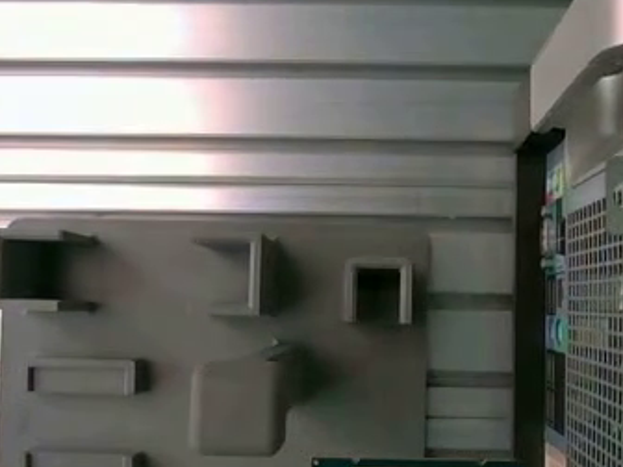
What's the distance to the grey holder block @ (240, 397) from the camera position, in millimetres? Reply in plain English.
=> The grey holder block @ (240, 397) lies at roughly 234 millimetres from the camera.
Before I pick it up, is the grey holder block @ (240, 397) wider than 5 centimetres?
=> no
